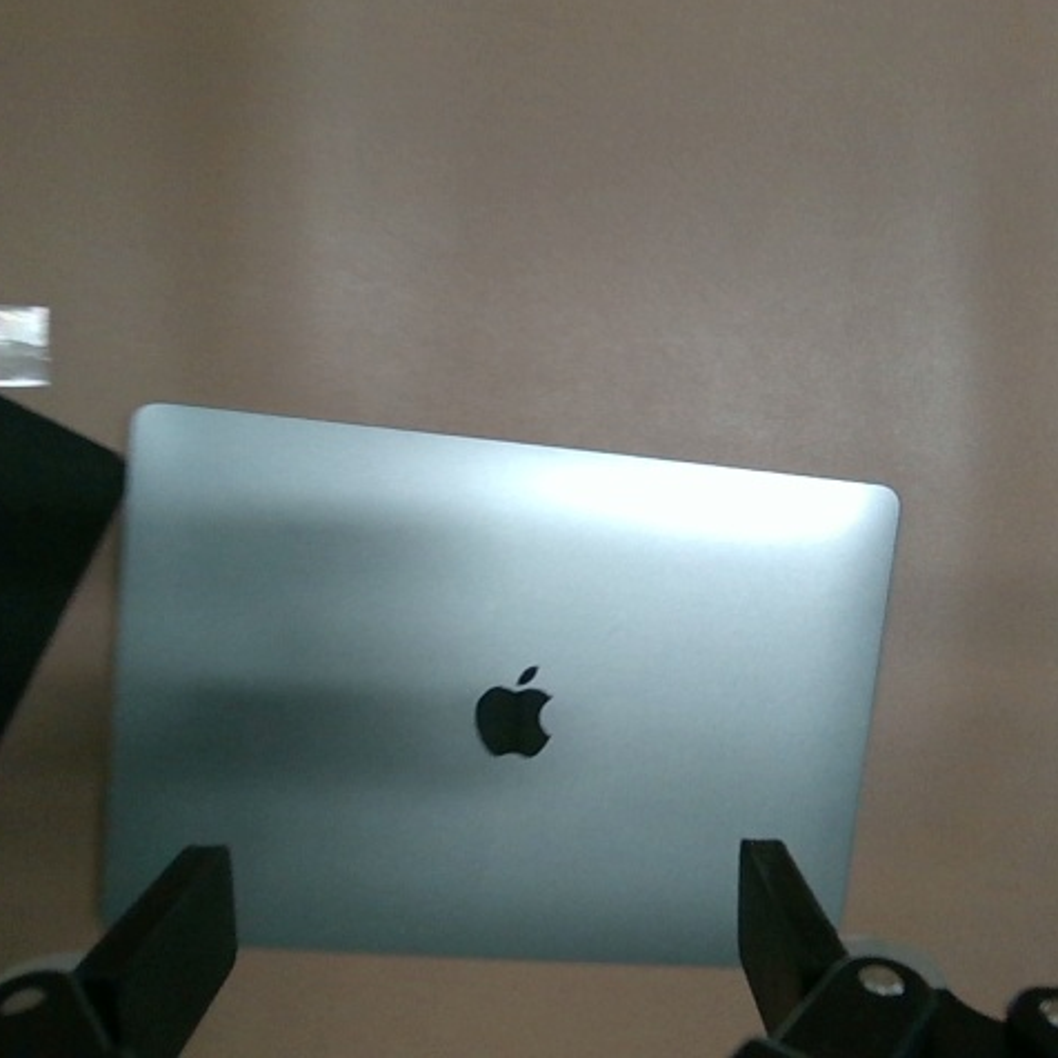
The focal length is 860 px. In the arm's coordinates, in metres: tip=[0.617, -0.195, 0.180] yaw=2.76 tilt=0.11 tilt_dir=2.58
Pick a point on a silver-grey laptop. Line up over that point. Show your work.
Silver-grey laptop: at (481, 692)
Going straight down, the gripper lands at: (470, 644)
Error right in the image ~ 0.004 m
Error up in the image ~ -0.020 m
Image right, in the arm's axes = (cos(yaw), sin(yaw)) = (cos(2.76), sin(2.76)) = (-0.928, 0.372)
Image up, in the arm's axes = (-sin(yaw), cos(yaw)) = (-0.372, -0.928)
Move = error right * image right + error up * image up = 0.004 * (-0.928, 0.372) + (-0.020) * (-0.372, -0.928) = (0.004, 0.020) m
New position = tip + move = (0.617, -0.195) + (0.004, 0.020) = (0.621, -0.175) m
Length of the move = sqrt(0.004**2 + 0.020**2) = 0.02040 m
Lined up to begin with (within 0.02 m)? 0.02040 >= 0.02, so no
